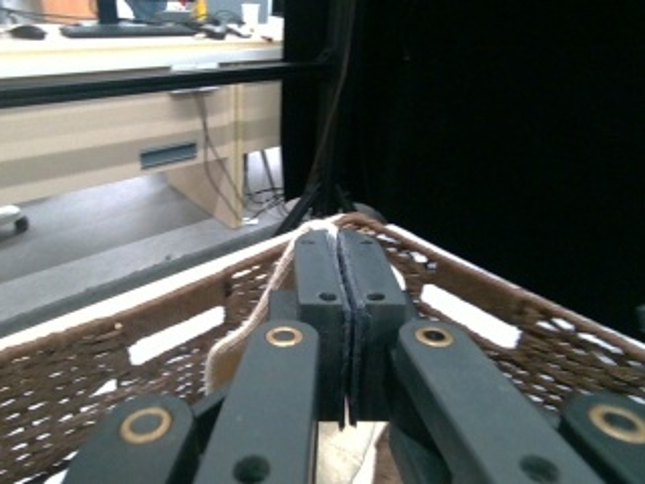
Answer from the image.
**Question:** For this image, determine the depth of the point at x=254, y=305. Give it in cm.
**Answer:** It's 36 centimetres away.

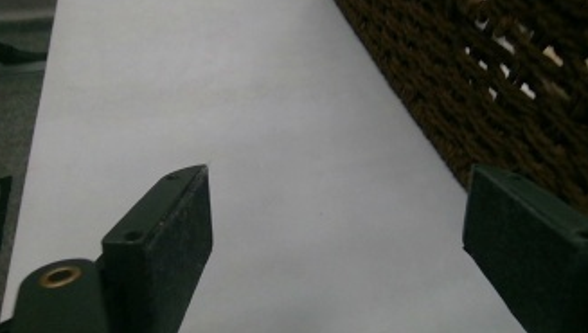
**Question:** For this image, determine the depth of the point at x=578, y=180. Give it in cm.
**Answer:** It's 14 centimetres away.

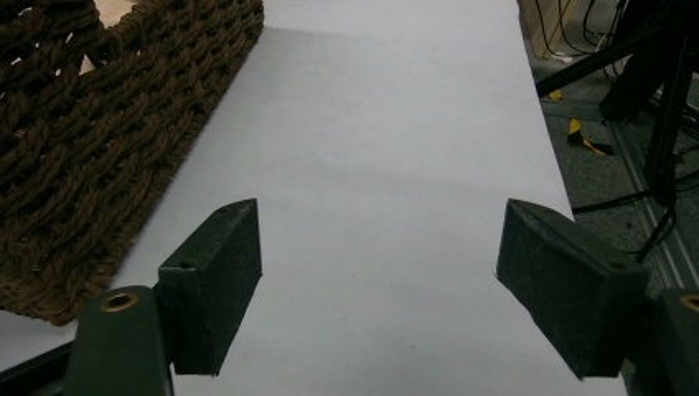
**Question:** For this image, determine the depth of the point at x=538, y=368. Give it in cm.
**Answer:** It's 14 centimetres away.

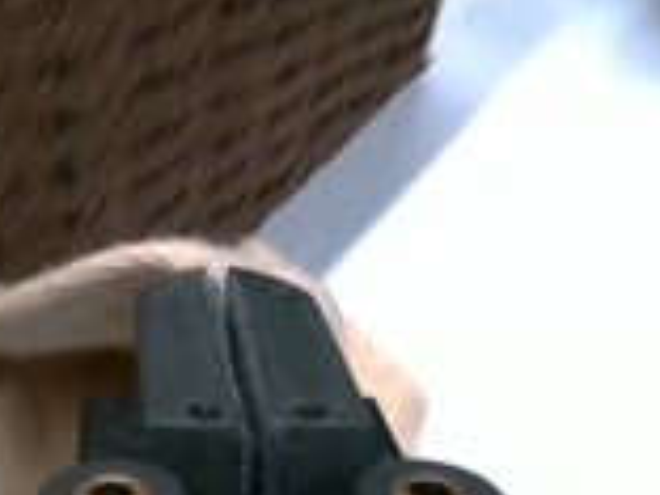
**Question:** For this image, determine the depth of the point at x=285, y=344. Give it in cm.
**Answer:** It's 10 centimetres away.

